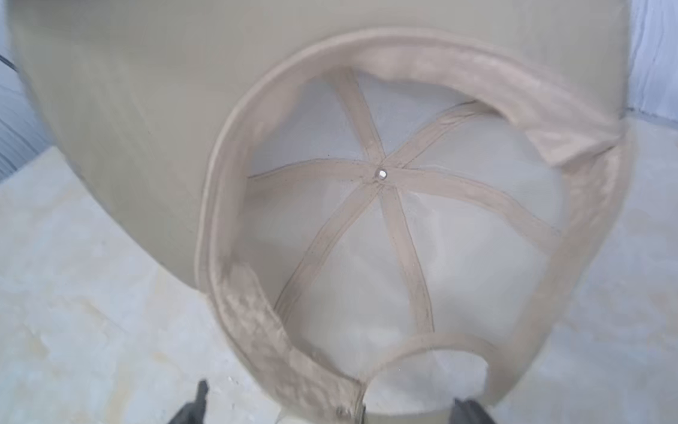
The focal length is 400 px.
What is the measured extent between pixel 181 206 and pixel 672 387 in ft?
1.164

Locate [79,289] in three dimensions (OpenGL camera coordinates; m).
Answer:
(-0.261, -0.071, -0.406)

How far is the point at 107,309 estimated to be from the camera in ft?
1.279

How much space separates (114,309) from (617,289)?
44.8 centimetres

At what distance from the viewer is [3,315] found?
401mm

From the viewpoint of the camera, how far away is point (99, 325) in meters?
0.382

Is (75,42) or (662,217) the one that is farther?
(662,217)

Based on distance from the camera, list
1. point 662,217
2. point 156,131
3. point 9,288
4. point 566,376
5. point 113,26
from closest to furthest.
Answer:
1. point 113,26
2. point 156,131
3. point 566,376
4. point 662,217
5. point 9,288

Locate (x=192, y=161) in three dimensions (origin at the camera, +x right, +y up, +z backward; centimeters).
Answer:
(-5.0, 1.6, -13.4)

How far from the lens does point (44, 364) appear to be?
367mm

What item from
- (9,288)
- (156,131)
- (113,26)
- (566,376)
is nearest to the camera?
(113,26)

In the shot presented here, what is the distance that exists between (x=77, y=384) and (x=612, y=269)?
469mm

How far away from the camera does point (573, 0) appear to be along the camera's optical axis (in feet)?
0.374

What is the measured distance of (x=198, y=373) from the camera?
1.136 feet

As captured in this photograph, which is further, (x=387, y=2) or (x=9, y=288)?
(x=9, y=288)

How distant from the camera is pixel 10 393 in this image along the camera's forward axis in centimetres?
35.7

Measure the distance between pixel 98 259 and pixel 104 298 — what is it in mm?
48

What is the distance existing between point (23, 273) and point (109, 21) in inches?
17.01

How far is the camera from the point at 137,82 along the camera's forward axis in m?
0.115

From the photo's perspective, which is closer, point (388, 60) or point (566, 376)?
point (388, 60)

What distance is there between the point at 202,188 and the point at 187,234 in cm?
2.1

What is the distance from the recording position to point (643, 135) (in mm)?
425

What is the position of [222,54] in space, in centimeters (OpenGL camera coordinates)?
(-3.4, 4.3, -11.4)
